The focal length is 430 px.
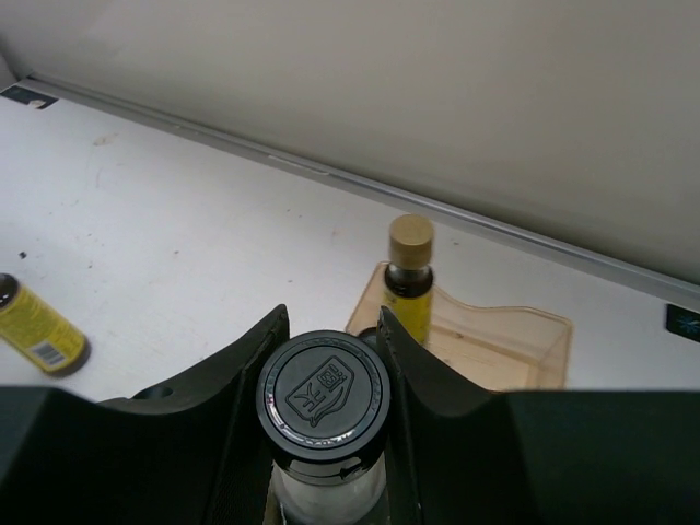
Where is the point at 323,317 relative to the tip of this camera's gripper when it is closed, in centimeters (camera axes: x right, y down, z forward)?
(-2.0, 3.0, 26.3)

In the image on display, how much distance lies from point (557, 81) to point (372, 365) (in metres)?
0.373

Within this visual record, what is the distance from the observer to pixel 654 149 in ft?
1.226

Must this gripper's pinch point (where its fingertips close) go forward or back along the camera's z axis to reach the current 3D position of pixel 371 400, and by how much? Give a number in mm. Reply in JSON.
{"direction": "back", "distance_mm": 57}

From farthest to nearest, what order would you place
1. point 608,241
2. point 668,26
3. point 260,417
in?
point 608,241 > point 668,26 > point 260,417

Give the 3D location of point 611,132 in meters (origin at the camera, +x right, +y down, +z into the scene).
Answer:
(0.235, -0.122, 0.380)

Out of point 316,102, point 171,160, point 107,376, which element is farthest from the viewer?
point 171,160

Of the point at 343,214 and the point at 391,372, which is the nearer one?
the point at 391,372

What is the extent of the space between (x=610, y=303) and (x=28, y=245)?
2.051 ft

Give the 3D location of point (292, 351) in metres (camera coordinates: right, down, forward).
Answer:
(-0.013, 0.019, 0.099)

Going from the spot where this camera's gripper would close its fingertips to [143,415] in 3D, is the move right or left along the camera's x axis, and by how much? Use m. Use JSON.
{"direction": "left", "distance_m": 0.016}

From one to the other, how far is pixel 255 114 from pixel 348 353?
1.774 feet

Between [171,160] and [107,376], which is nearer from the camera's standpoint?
[107,376]

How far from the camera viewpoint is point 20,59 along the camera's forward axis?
732 millimetres

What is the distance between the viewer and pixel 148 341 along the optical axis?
0.402 meters

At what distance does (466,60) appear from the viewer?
393 millimetres

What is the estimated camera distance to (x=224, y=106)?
58.9cm

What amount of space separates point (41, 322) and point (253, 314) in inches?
6.76

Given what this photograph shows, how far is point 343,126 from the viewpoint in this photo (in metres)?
0.519

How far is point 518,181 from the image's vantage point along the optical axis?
1.520 feet

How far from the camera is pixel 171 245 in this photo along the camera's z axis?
475mm

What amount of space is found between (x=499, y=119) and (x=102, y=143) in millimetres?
527

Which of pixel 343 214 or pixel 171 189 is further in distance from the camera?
pixel 171 189

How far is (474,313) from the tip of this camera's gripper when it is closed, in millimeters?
248

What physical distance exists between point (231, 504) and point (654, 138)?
1.426 feet

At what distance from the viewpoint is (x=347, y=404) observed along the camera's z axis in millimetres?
91

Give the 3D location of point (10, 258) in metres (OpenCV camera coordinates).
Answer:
(-0.378, -0.011, 0.471)
